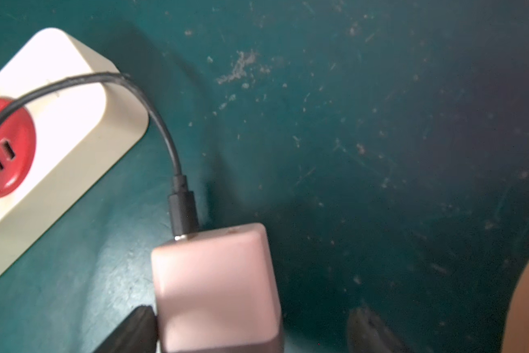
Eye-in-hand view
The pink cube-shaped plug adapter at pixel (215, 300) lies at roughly 8.3 cm from the camera.
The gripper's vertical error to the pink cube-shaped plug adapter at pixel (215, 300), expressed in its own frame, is 1.7 cm up.
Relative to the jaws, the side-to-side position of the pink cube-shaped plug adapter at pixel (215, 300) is 1.0 cm left.
